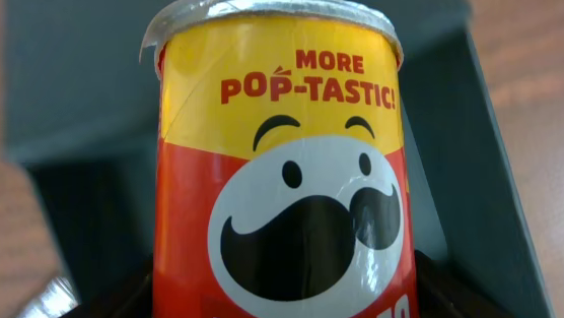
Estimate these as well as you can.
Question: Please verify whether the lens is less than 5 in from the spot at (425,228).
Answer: No

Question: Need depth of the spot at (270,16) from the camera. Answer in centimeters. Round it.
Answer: Maybe 6 cm.

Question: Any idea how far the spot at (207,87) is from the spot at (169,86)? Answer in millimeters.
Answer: The distance is about 11 mm.

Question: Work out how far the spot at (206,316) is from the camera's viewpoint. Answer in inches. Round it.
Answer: 2 in from the camera.

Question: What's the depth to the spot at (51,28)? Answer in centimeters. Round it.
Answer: About 15 cm.

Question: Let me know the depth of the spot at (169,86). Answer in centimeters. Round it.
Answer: Somewhere near 7 cm.

